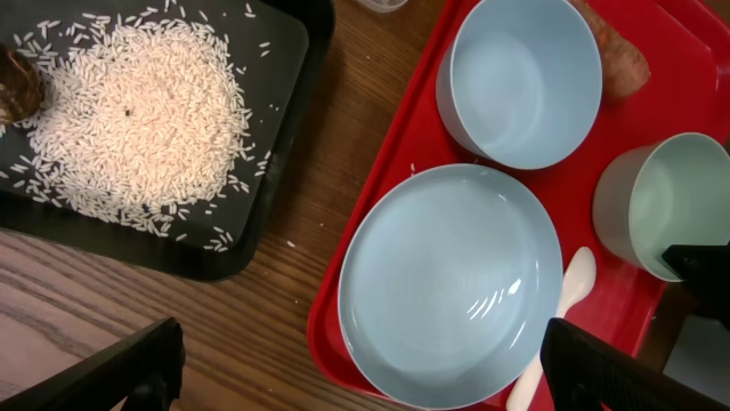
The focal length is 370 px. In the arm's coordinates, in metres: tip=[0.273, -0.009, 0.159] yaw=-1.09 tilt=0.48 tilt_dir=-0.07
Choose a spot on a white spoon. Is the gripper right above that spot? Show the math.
White spoon: pixel (578, 279)
Going straight down, the gripper lands at: (300, 240)
Error right in the picture ≈ 0.237 m
Error up in the picture ≈ -0.039 m
Picture right, in the arm's axes = (cos(yaw), sin(yaw)) = (cos(-1.09), sin(-1.09)) = (0.462, -0.887)
Picture up, in the arm's axes = (-sin(yaw), cos(yaw)) = (0.887, 0.462)
Move = error right · picture right + error up · picture up = 0.237 · (0.462, -0.887) + (-0.039) · (0.887, 0.462) = (0.075, -0.228) m
New position = tip + move = (0.273, -0.009) + (0.075, -0.228) = (0.348, -0.237) m
Distance to move = √(0.075² + (-0.228)²) = 0.240 m
Lined up (within 0.02 m)? 0.240 ≥ 0.02, so no
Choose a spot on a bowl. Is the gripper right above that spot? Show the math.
Bowl: pixel (520, 79)
Going straight down, the gripper lands at: (300, 240)
Error right in the picture ≈ 0.171 m
Error up in the picture ≈ 0.125 m
Picture right, in the arm's axes = (cos(yaw), sin(yaw)) = (cos(-1.09), sin(-1.09)) = (0.462, -0.887)
Picture up, in the arm's axes = (-sin(yaw), cos(yaw)) = (0.887, 0.462)
Move = error right · picture right + error up · picture up = 0.171 · (0.462, -0.887) + 0.125 · (0.887, 0.462) = (0.190, -0.094) m
New position = tip + move = (0.273, -0.009) + (0.190, -0.094) = (0.463, -0.103) m
Distance to move = √(0.190² + (-0.094)²) = 0.212 m
Lined up (within 0.02 m)? 0.212 ≥ 0.02, so no
